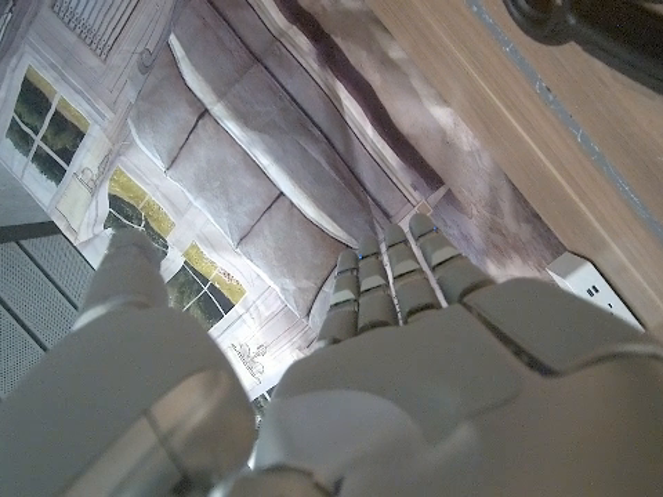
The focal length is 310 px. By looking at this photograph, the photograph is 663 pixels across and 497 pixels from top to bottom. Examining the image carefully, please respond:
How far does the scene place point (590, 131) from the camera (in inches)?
9.90

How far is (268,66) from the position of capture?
1.794ft

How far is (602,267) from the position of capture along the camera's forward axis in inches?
16.83

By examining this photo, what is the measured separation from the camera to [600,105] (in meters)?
0.223

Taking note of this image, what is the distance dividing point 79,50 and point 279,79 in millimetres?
470

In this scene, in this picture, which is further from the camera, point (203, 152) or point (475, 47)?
point (203, 152)

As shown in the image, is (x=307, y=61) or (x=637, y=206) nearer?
(x=637, y=206)

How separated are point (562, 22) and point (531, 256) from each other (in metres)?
0.453

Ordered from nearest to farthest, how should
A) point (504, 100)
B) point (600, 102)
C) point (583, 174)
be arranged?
1. point (600, 102)
2. point (583, 174)
3. point (504, 100)

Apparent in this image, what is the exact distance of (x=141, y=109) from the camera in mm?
596

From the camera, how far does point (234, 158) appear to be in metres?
0.574

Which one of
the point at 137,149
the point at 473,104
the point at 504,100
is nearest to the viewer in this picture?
the point at 504,100

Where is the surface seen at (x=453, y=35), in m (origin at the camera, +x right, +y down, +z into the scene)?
(0.136, -0.216, 0.340)

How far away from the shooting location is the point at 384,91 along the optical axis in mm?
540

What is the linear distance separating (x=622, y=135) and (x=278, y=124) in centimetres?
46.7

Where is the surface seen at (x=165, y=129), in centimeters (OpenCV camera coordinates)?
(-30.0, -19.8, 57.9)

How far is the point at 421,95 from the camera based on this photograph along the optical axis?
53.4 centimetres

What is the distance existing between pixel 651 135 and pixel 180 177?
0.644 meters

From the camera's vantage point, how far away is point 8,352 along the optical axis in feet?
3.770

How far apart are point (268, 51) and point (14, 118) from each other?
64.3cm

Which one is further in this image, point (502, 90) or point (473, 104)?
point (473, 104)

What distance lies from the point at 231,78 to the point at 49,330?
4.277 ft

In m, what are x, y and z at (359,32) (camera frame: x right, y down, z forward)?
(0.050, -0.337, 0.532)
